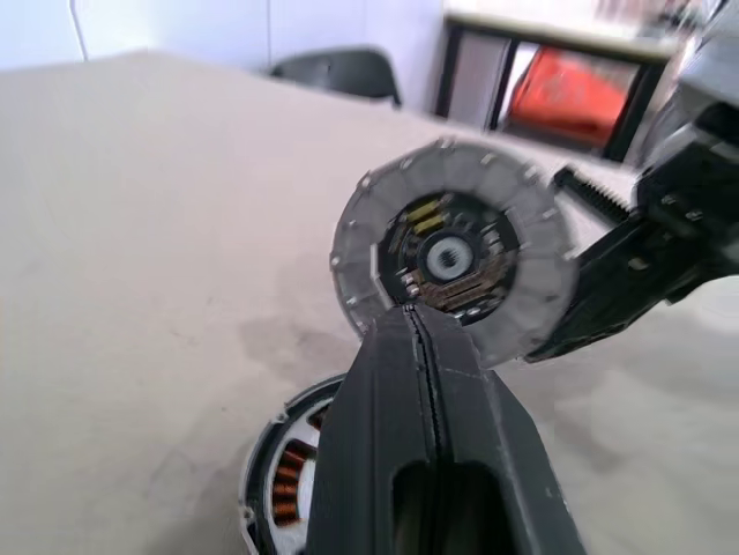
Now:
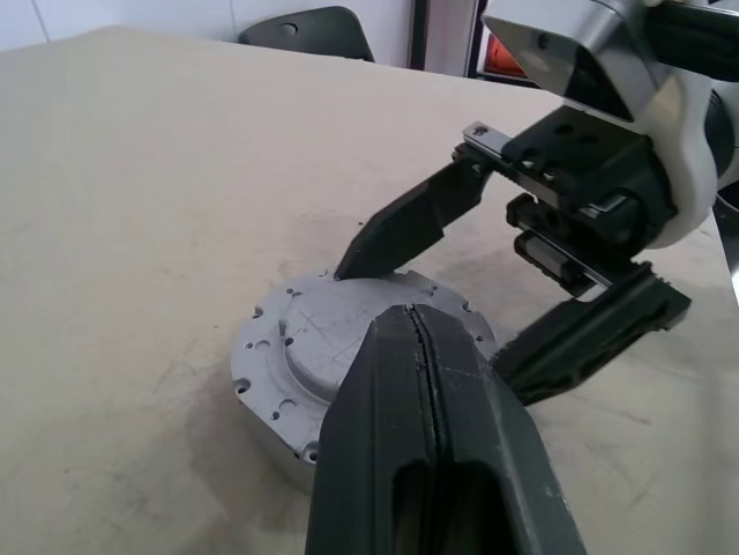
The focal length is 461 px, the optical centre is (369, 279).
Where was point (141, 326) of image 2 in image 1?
[140, 403]
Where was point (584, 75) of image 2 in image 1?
moved
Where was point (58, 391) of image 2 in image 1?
[39, 478]
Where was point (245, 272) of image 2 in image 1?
[258, 346]
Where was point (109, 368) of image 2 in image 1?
[99, 453]
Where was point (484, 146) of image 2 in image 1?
moved
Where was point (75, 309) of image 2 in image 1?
[72, 374]
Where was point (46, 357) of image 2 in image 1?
[32, 433]
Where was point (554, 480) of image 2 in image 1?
on the gripper
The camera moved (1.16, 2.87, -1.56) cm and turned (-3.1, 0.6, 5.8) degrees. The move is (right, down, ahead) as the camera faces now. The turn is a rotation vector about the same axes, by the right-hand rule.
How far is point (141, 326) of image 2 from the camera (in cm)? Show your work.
Same point in image 1: (140, 403)
Lens distortion: small
With the camera's turn undone = (140, 403) rotated by (3.1, -0.6, -5.8) degrees = (150, 400)
Parallax in y = 400 - 326 = 74 px
Pixels from centre = 400 - 279 = 121 px
Depth = (focal length × move down - pixels from centre × move ahead) / parallax = (461 × 2.87 - 121 × (-1.56)) / 74 = (1323.07 - (-188.76)) / 74 = 1511.83 / 74 = 20.4 cm
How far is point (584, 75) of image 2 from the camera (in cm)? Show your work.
Same point in image 1: it moved, so can't triangulate
Depth by eye ≈ 11.7 cm
